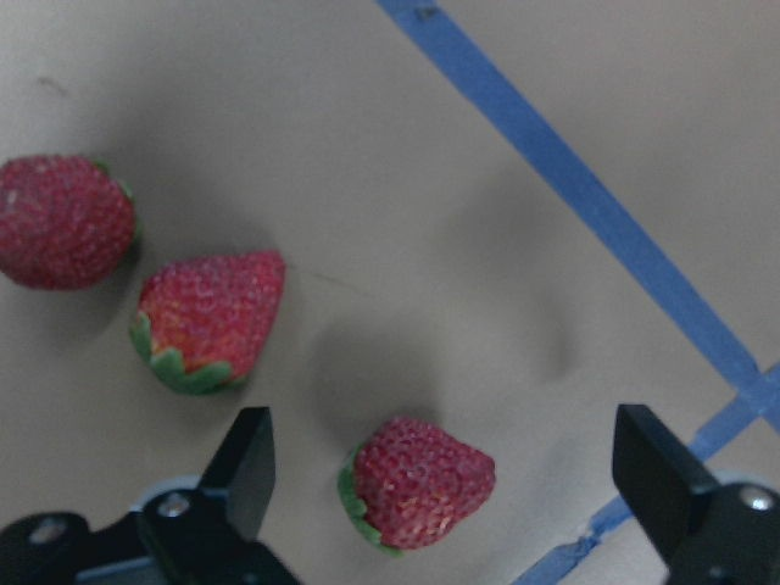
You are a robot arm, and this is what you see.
**Question:** left or right for the strawberry at (x=207, y=310)
A: left
B: right
**Answer:** A

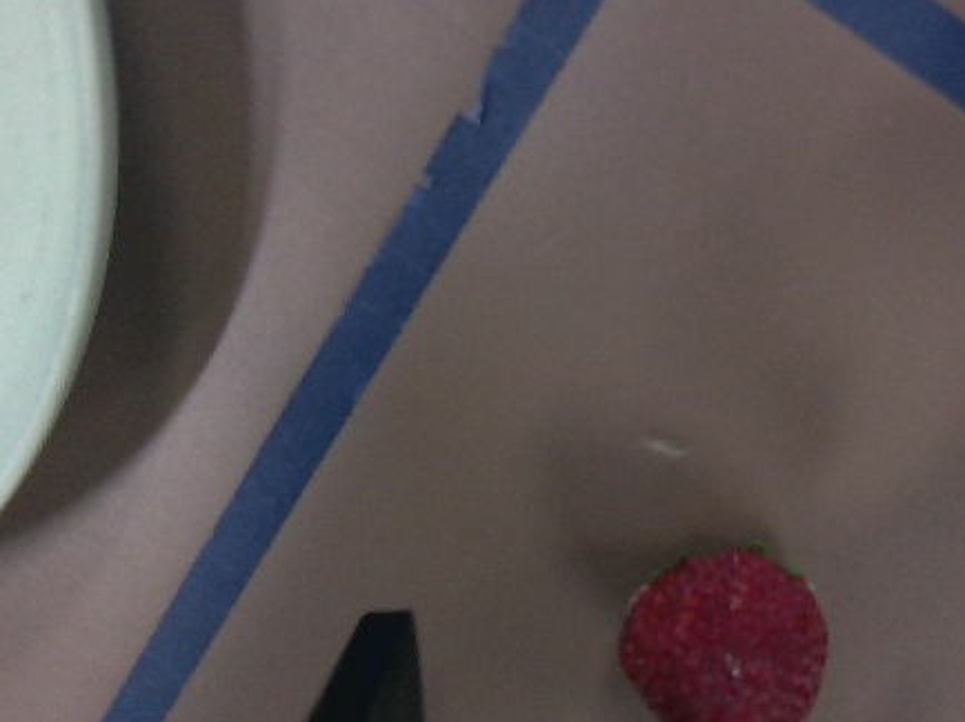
**Question:** left or right for the plate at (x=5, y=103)
A: left
B: right
**Answer:** A

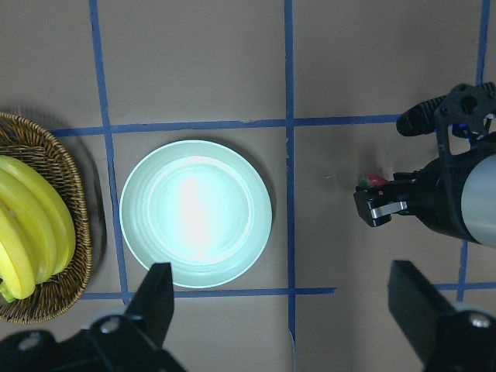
**Question:** left or right for the plate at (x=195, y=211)
A: left
B: right
**Answer:** A

